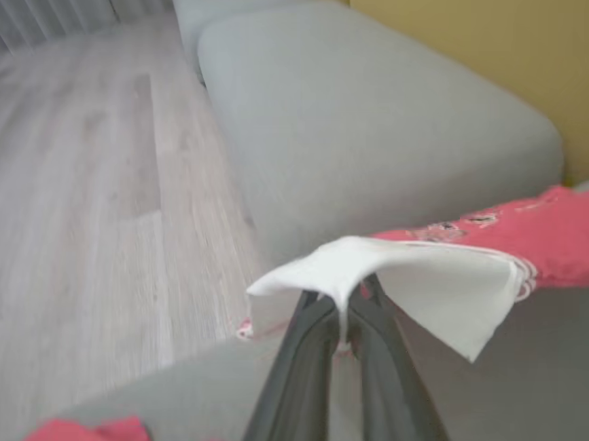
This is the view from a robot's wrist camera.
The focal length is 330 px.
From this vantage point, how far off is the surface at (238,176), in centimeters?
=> 75.2 centimeters
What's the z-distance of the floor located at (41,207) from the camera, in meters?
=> 1.225 meters
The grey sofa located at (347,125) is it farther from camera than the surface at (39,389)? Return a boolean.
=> false
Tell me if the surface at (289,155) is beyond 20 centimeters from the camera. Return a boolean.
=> true
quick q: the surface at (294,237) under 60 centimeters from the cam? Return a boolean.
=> true
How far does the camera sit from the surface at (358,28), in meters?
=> 0.965 meters
